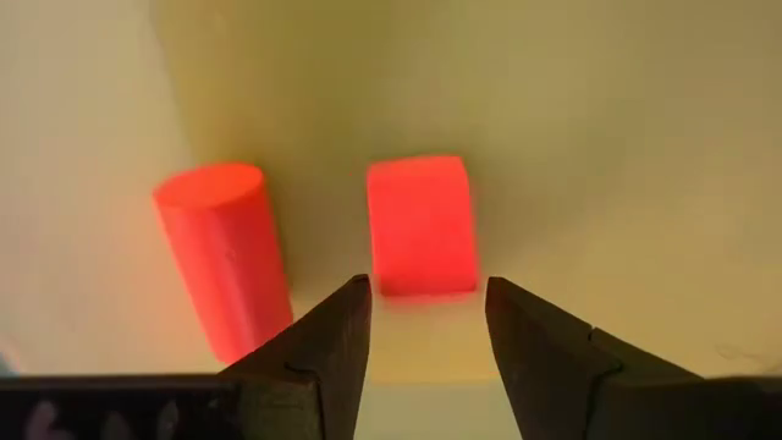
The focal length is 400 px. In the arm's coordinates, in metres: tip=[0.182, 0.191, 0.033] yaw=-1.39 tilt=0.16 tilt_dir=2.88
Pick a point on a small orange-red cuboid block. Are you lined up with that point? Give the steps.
Small orange-red cuboid block: at (420, 226)
Where the gripper would land: (431, 292)
Error right in the image ≈ -0.004 m
Error up in the image ≈ 0.019 m
Image right, in the arm's axes = (cos(yaw), sin(yaw)) = (cos(-1.39), sin(-1.39)) = (0.180, -0.984)
Image up, in the arm's axes = (-sin(yaw), cos(yaw)) = (0.984, 0.180)
Move = error right · image right + error up · image up = -0.004 · (0.180, -0.984) + 0.019 · (0.984, 0.180) = (0.018, 0.007) m
New position = tip + move = (0.182, 0.191) + (0.018, 0.007) = (0.200, 0.198) m
Distance to move = √(0.018² + 0.007²) = 0.019 m
Lined up (within 0.02 m)? 0.019 < 0.02, so yes
